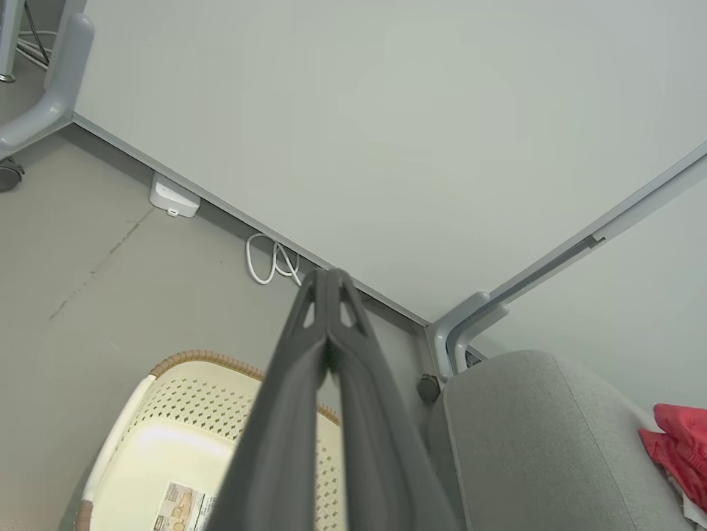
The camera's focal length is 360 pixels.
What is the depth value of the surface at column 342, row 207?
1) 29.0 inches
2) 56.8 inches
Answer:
1) 29.0 inches
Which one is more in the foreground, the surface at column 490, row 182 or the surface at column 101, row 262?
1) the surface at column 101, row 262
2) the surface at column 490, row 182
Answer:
1) the surface at column 101, row 262
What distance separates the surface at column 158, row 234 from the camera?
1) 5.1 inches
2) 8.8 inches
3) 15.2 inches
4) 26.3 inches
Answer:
4) 26.3 inches
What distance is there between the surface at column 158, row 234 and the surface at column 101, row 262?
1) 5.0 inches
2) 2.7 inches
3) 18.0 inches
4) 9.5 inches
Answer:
1) 5.0 inches
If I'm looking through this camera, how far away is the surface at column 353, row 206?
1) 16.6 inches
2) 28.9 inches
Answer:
2) 28.9 inches
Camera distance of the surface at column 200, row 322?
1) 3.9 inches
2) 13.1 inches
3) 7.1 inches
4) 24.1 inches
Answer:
4) 24.1 inches
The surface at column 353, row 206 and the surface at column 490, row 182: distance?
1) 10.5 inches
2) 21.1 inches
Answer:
1) 10.5 inches
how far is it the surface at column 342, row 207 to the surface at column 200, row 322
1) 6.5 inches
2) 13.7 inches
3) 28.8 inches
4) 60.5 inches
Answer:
2) 13.7 inches
